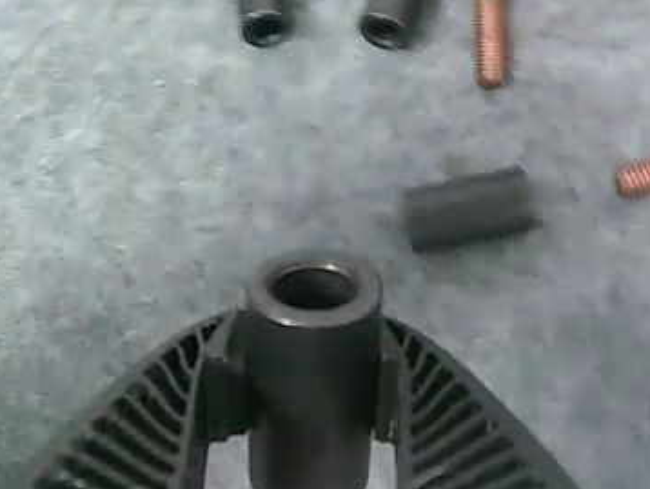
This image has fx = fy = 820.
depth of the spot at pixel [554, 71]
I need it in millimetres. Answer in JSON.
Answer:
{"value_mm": 245}
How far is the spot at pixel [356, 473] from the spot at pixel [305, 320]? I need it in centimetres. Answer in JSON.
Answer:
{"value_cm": 3.4}
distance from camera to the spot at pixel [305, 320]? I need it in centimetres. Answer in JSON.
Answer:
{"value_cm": 10.4}
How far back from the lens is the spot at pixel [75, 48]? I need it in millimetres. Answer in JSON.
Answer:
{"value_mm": 283}
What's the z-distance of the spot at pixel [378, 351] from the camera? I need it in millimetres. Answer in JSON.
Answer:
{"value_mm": 116}
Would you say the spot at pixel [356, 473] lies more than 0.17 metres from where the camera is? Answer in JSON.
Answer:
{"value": false}
